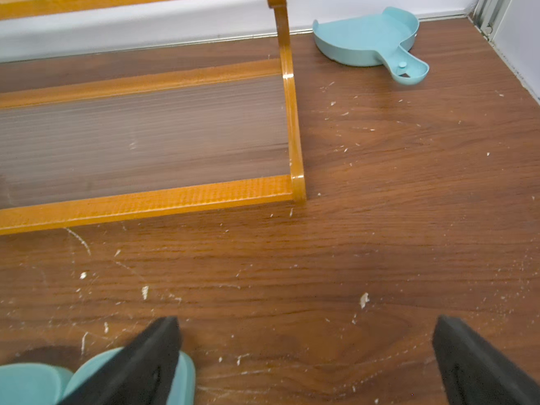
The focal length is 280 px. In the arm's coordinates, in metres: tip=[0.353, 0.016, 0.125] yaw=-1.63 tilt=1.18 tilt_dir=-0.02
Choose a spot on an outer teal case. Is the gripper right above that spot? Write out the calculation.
Outer teal case: pixel (377, 42)
Spot straight below the gripper: (309, 380)
Offset right in the image ~ 0.103 m
Offset up in the image ~ 0.351 m
Image right, in the arm's axes = (cos(yaw), sin(yaw)) = (cos(-1.63), sin(-1.63)) = (-0.059, -0.998)
Image up, in the arm's axes = (-sin(yaw), cos(yaw)) = (0.998, -0.059)
Move = offset right * image right + offset up * image up = 0.103 * (-0.059, -0.998) + 0.351 * (0.998, -0.059) = (0.344, -0.124) m
New position = tip + move = (0.353, 0.016) + (0.344, -0.124) = (0.697, -0.108) m
Distance to move = sqrt(0.344**2 + (-0.124)**2) = 0.366 m
Lined up (within 0.02 m)? 0.366 >= 0.02, so no
